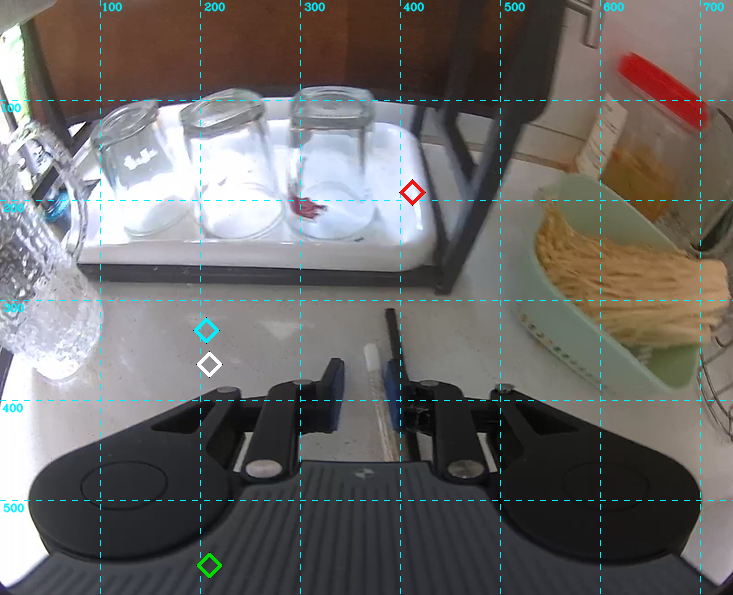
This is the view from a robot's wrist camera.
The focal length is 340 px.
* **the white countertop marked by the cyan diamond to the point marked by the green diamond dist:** 16.4 cm
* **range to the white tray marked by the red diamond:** 23.0 cm
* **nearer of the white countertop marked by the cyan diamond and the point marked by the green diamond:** the point marked by the green diamond
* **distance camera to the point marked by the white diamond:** 17.2 cm
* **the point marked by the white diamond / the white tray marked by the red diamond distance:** 17.0 cm
